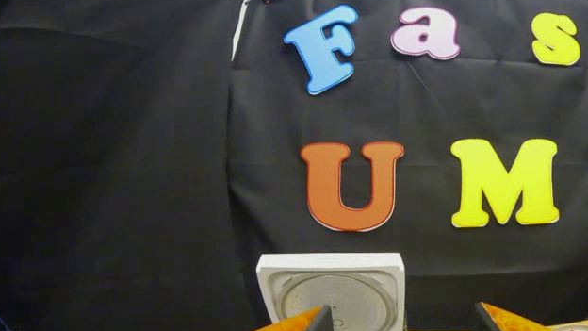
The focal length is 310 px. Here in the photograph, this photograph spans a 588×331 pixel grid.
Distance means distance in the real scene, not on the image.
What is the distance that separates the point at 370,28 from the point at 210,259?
924 mm

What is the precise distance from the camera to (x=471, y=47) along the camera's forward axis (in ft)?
2.37

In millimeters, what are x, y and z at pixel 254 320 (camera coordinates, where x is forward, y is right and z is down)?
(891, -181, 564)

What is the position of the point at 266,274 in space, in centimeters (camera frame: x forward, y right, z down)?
(41.3, -5.1, 17.4)

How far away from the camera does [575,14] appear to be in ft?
1.82

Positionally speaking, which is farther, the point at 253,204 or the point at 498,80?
the point at 253,204

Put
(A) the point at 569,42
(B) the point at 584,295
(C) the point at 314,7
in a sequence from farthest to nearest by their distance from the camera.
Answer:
1. (C) the point at 314,7
2. (A) the point at 569,42
3. (B) the point at 584,295

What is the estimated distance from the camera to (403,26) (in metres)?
0.81

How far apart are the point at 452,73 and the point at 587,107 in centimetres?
44.8

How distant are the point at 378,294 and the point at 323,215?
0.45 metres

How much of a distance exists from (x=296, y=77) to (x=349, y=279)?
74.5 cm

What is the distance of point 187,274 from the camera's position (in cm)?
76.0

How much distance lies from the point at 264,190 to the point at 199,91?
1.286 ft

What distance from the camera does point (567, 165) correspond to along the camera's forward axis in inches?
22.83

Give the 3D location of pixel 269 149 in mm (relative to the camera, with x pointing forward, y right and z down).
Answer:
(935, -80, -55)

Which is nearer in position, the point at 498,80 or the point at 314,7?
the point at 498,80

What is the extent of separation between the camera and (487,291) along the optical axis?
0.62 metres

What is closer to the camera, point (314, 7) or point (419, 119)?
point (419, 119)

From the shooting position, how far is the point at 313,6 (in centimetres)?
94.6

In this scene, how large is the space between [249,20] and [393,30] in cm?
54.7

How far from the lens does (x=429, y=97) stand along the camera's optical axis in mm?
771

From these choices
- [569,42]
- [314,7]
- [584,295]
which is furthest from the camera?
[314,7]

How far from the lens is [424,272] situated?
2.326 ft
